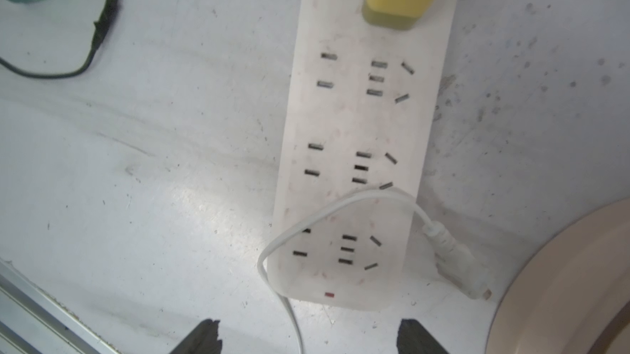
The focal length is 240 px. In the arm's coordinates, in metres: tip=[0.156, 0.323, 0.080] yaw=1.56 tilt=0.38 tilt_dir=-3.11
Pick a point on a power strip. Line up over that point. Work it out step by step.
Power strip: pixel (365, 77)
Going straight down, the gripper lands at: (315, 286)
Error right in the image ≈ 0.025 m
Error up in the image ≈ 0.104 m
Image right, in the arm's axes = (cos(yaw), sin(yaw)) = (cos(1.56), sin(1.56)) = (0.011, 1.000)
Image up, in the arm's axes = (-sin(yaw), cos(yaw)) = (-1.000, 0.011)
Move = error right * image right + error up * image up = 0.025 * (0.011, 1.000) + 0.104 * (-1.000, 0.011) = (-0.104, 0.026) m
Target = tip + move = (0.156, 0.323) + (-0.104, 0.026) = (0.052, 0.349) m
Length of the move = sqrt((-0.104)^2 + 0.026^2) = 0.107 m
Lined up before moving (within 0.02 m)? 0.107 >= 0.02, so no
